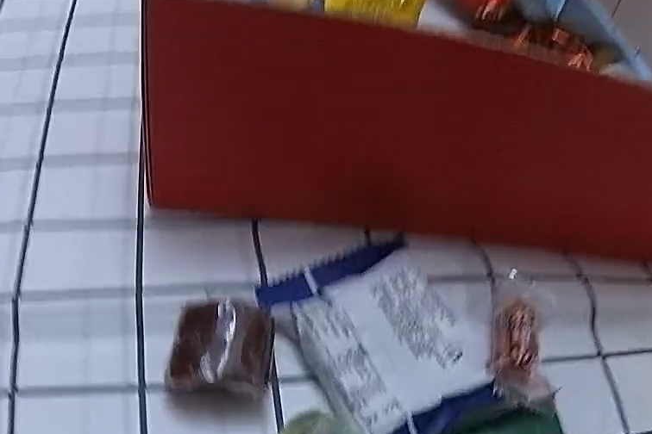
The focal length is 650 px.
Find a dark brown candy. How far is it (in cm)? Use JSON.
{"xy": [222, 347], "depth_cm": 21.5}
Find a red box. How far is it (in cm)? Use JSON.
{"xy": [269, 110], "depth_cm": 21.6}
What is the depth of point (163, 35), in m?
0.189
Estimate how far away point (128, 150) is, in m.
0.283
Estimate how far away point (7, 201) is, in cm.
25.8
